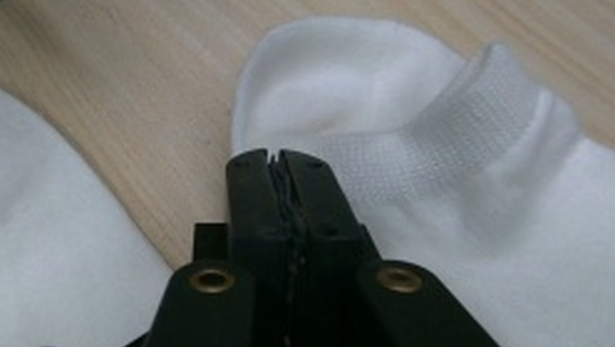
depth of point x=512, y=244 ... 0.10m
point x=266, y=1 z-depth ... 0.16m
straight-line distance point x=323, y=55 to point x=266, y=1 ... 0.05m
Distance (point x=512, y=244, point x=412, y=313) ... 0.04m
